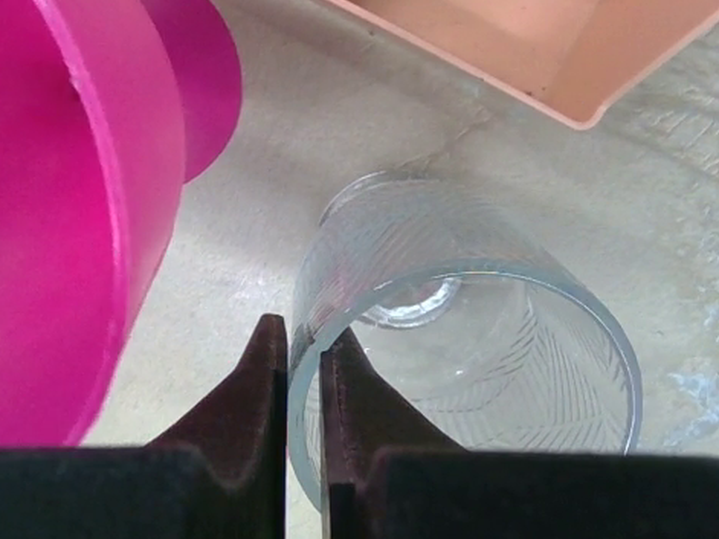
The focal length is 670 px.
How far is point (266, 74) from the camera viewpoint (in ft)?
0.691

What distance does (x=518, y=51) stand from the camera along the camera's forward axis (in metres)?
0.212

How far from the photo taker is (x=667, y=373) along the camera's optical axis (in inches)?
10.20

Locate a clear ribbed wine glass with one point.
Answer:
(478, 342)

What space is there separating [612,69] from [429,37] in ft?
0.183

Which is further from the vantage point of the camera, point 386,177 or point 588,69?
point 386,177

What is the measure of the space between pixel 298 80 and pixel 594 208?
4.36 inches

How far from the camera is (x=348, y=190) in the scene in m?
0.224

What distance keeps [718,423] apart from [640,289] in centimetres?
6.9

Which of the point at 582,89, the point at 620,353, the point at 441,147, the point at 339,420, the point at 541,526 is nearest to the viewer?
the point at 541,526

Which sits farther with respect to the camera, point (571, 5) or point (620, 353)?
point (571, 5)

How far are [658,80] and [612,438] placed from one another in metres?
0.138

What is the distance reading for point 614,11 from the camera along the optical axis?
198 mm

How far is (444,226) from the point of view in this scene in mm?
146

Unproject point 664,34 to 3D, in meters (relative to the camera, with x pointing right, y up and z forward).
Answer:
(0.074, 0.057, 0.165)

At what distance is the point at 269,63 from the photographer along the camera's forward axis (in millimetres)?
210

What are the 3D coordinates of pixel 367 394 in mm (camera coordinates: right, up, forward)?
(1, -18, 98)

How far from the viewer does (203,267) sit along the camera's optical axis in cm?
23.0
